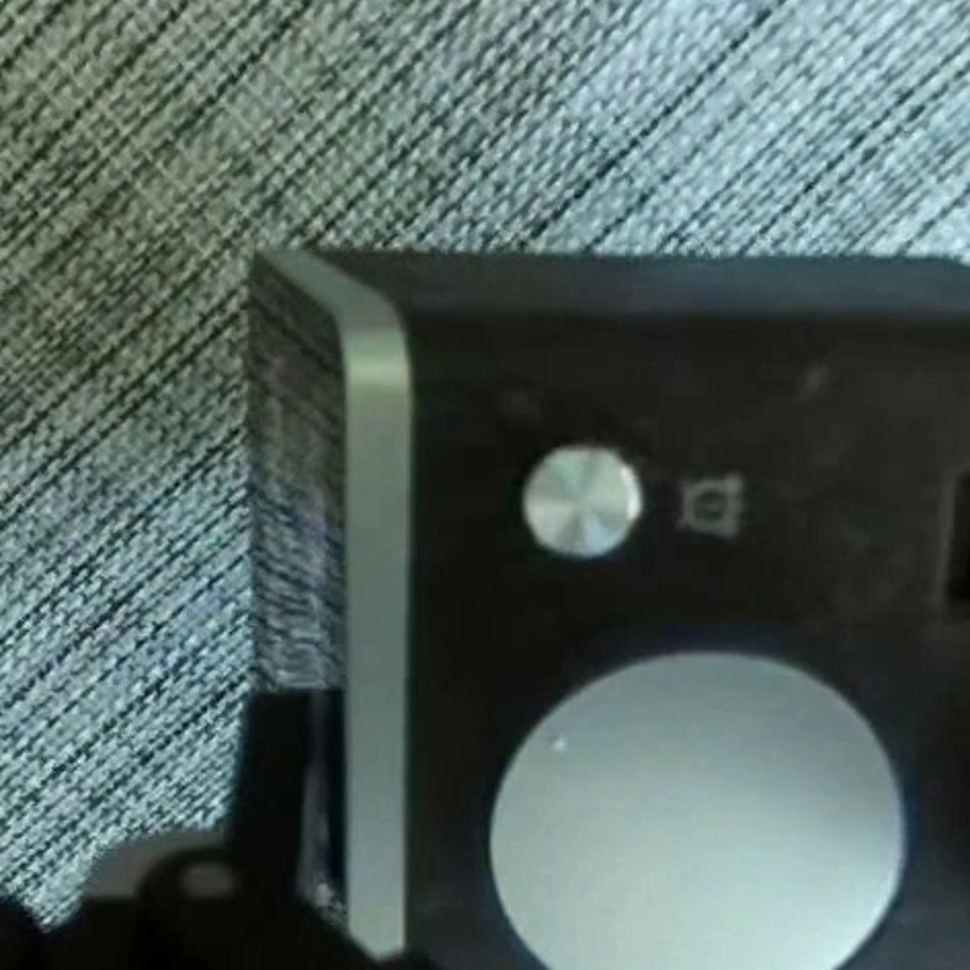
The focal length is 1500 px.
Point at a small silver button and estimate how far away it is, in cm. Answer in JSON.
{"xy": [583, 499], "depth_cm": 13.6}
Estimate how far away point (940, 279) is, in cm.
15.8
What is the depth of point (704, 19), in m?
0.21
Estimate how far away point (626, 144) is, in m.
0.21
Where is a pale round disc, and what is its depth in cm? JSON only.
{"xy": [700, 835], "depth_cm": 14.4}
